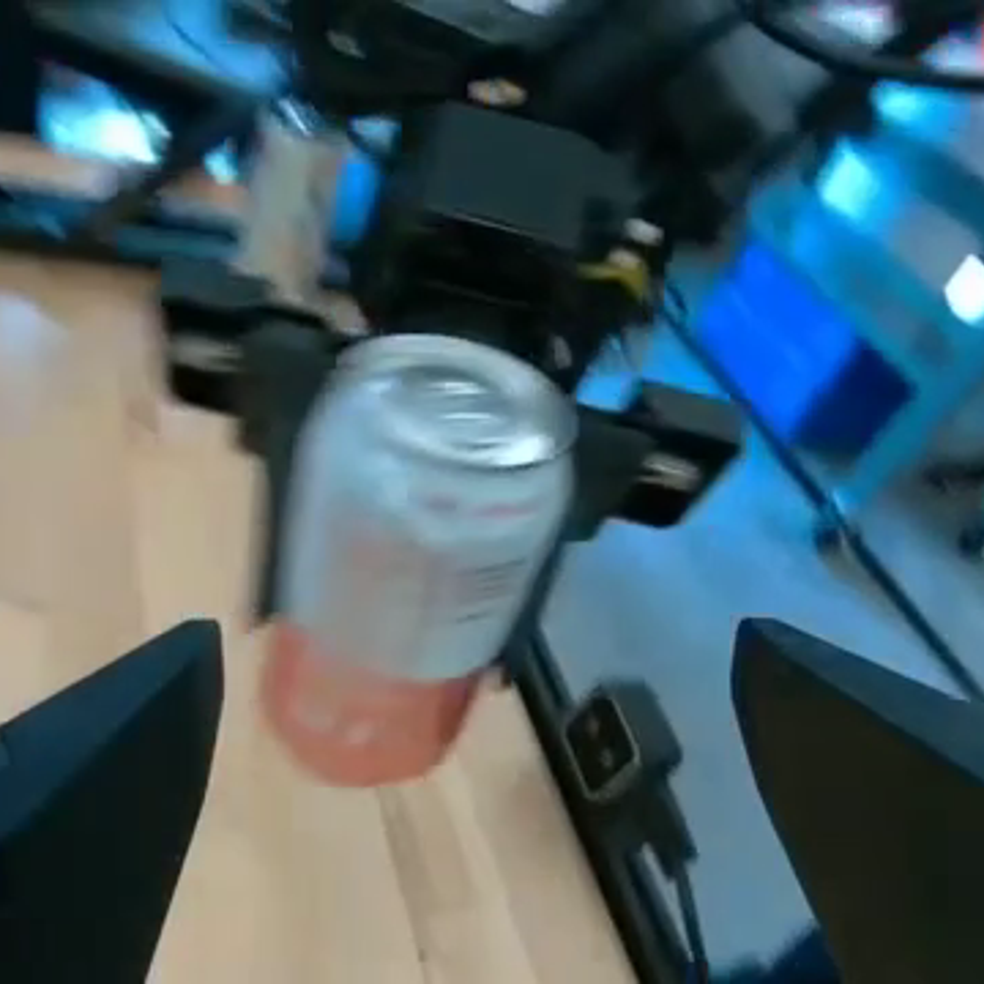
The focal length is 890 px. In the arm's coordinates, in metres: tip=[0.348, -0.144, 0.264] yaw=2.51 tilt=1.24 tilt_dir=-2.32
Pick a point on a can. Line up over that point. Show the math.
Can: pixel (430, 487)
Where the gripper would land: below the picture
Error right in the picture ≈ 0.008 m
Error up in the picture ≈ 0.069 m
Picture right, in the arm's axes = (cos(yaw), sin(yaw)) = (cos(2.51), sin(2.51)) = (-0.807, 0.590)
Picture up, in the arm's axes = (-sin(yaw), cos(yaw)) = (-0.590, -0.807)
Move = error right × picture right + error up × picture up = 0.008 × (-0.807, 0.590) + 0.069 × (-0.590, -0.807) = (-0.047, -0.051) m
New position = tip + move = (0.348, -0.144) + (-0.047, -0.051) = (0.301, -0.195) m
Distance to move = √((-0.047)² + (-0.051)²) = 0.069 m
Lined up already (within 0.02 m)? 0.069 ≥ 0.02, so no
